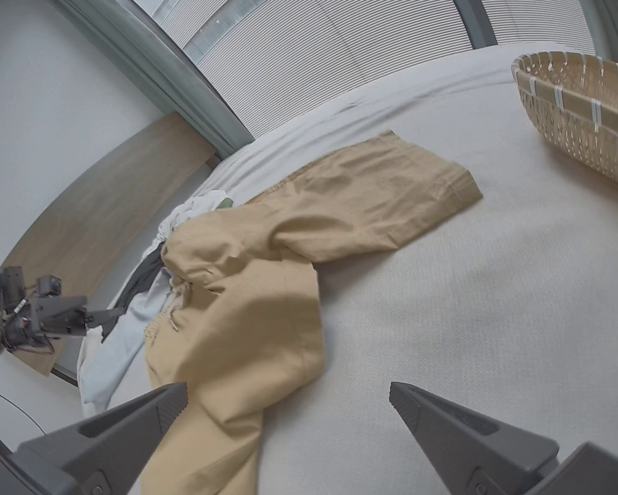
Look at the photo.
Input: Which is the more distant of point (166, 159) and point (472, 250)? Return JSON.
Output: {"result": "point (166, 159)"}
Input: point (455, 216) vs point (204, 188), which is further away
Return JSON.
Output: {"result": "point (204, 188)"}
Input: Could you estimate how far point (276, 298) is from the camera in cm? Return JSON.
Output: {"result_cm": 12.7}
